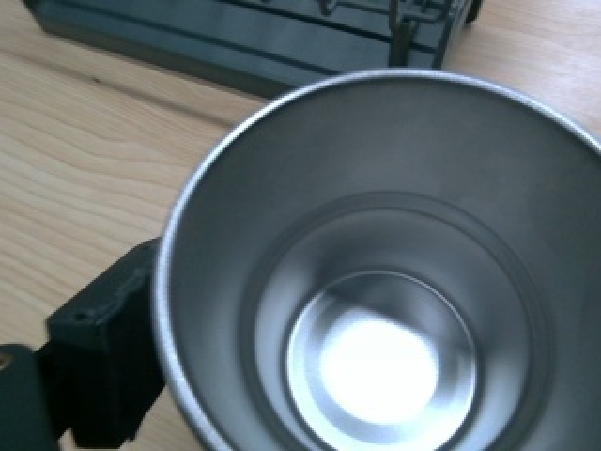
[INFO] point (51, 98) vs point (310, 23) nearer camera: point (310, 23)
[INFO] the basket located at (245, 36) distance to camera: 0.198 m
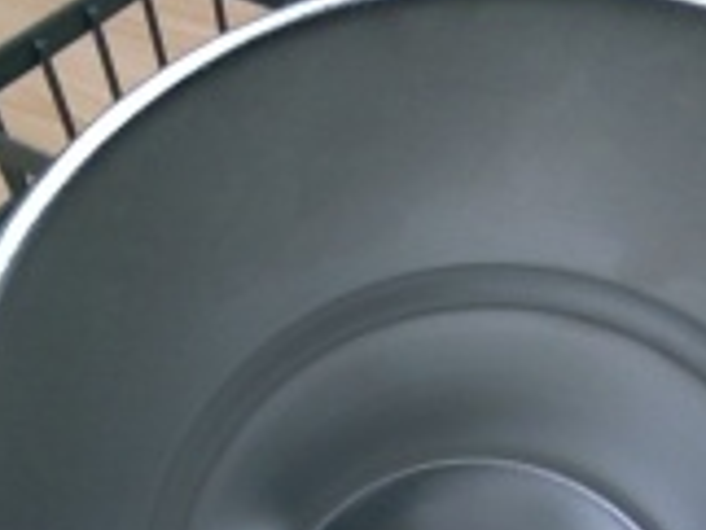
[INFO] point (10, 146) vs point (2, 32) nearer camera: point (10, 146)
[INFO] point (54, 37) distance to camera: 0.262 m
